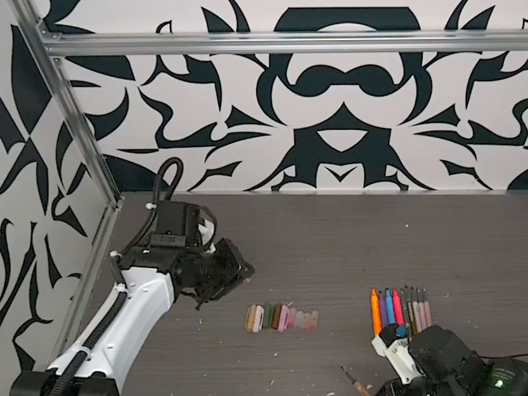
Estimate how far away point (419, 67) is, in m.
1.017
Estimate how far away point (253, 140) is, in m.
1.148
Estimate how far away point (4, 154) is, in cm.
86.2
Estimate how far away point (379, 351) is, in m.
0.747
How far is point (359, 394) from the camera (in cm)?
79.3
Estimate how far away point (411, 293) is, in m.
1.029
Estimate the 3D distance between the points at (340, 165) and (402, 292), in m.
0.375
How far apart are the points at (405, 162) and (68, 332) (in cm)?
87.7
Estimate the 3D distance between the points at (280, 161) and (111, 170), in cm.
43.2
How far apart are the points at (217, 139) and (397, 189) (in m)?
0.480
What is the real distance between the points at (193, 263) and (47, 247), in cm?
50.1
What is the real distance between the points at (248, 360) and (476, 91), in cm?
75.5
